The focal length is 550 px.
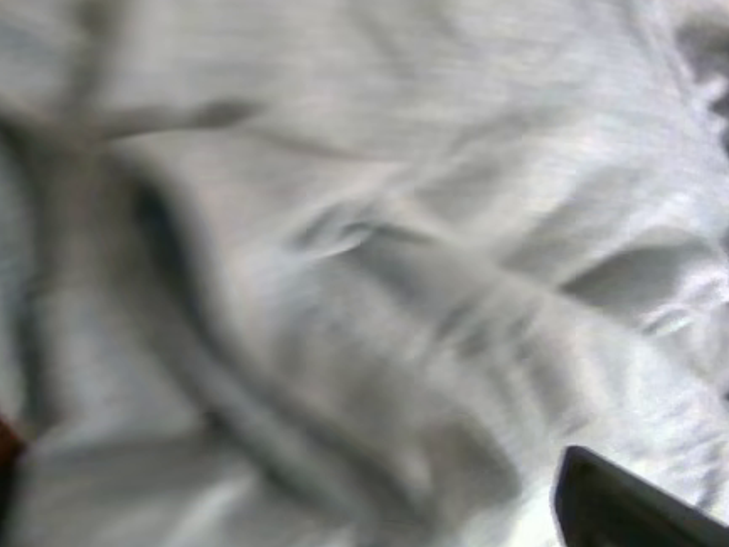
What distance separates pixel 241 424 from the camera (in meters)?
0.090

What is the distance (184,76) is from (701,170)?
147 mm

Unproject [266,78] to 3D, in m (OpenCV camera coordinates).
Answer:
(-0.020, -0.039, 0.109)

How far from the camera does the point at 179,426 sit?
8.8 centimetres

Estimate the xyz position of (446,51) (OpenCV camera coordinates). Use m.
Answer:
(0.018, -0.051, 0.128)

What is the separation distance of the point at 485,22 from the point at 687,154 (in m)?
0.075

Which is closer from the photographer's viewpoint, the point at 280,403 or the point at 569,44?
the point at 280,403

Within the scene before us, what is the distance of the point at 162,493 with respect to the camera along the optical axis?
83 mm

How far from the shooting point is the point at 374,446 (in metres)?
0.093

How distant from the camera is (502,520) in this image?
104mm

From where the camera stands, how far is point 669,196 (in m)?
0.161

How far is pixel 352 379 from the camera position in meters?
0.095

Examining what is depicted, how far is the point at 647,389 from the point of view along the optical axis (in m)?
0.131

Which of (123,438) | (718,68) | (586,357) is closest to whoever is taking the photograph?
(123,438)

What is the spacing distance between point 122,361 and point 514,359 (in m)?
0.073

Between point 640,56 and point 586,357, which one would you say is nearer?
point 586,357

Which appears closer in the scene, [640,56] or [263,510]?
[263,510]

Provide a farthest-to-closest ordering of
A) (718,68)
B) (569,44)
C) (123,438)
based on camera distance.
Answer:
1. (718,68)
2. (569,44)
3. (123,438)

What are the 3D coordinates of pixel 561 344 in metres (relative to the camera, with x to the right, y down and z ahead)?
(0.040, 0.015, 0.116)

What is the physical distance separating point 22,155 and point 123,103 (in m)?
0.020

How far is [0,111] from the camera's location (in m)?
0.089

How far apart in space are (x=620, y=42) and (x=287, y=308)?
121mm

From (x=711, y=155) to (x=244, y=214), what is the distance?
14.9 centimetres
